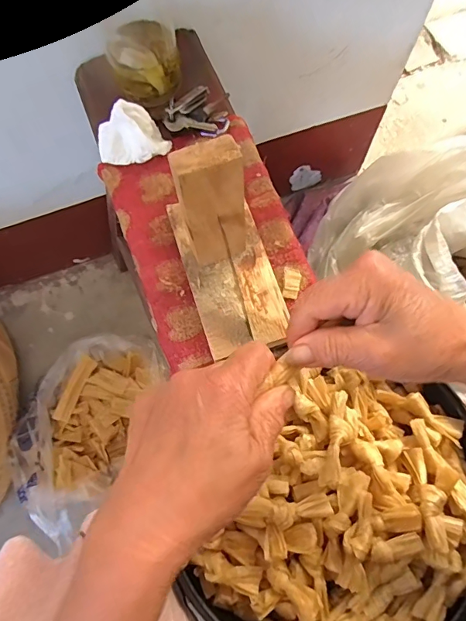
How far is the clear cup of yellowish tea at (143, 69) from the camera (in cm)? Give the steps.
Endpoints: (146, 19), (146, 108)
Actual span ≈ 8.7 cm
Apparent span = 108 - 19 = 89 px
Focal length ≈ 430 px
Distance from the camera = focal length * actual span / apparent span = 430 * 8.7 / 89 = 42.0 cm
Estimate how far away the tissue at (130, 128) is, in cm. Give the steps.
Endpoints: (97, 144), (172, 144)
Actual span ≈ 6.9 cm
Apparent span = 172 - 97 = 75 px
Distance from the camera = focal length * actual span / apparent span = 430 * 6.9 / 75 = 39.6 cm
